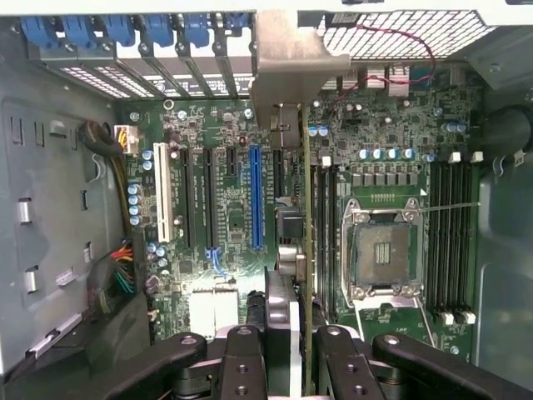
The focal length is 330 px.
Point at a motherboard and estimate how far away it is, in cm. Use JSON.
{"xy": [395, 174], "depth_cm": 29.3}
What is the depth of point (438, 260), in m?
0.306
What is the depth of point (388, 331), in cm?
31.2
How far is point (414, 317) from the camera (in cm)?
31.1
